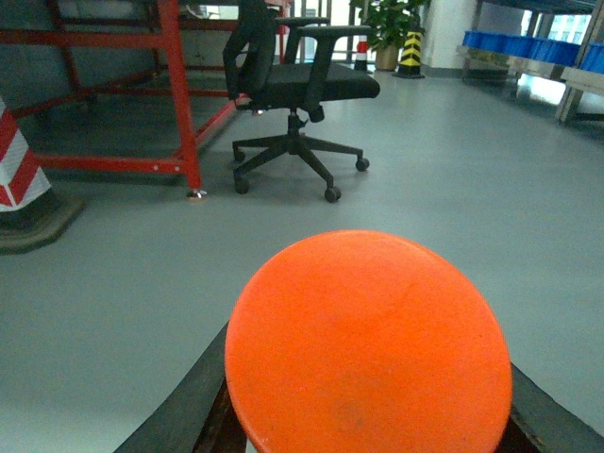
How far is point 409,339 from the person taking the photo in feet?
0.205

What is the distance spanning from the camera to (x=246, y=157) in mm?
1881

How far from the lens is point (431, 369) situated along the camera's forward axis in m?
0.062

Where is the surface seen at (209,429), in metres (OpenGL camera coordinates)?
(-0.017, -0.033, -0.064)

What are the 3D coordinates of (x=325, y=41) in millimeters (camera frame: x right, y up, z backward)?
(56, 628, -1220)

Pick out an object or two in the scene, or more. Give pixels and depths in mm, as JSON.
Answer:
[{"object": "orange round capacitor", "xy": [369, 344], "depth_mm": 62}, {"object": "red-white cone", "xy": [20, 170], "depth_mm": 1182}]

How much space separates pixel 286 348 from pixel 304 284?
0.036 feet

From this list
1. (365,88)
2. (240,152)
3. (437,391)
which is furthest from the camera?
(240,152)

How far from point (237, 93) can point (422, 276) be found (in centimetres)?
153.3

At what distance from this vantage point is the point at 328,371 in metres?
0.061

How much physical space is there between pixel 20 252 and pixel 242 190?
751 millimetres

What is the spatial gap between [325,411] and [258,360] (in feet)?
0.043

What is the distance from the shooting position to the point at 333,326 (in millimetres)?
63

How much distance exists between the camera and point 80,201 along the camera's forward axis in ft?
4.533

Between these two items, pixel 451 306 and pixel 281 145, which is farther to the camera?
pixel 281 145

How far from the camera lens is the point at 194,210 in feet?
4.567

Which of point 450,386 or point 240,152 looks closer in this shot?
point 450,386

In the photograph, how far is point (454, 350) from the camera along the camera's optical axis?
0.205 ft
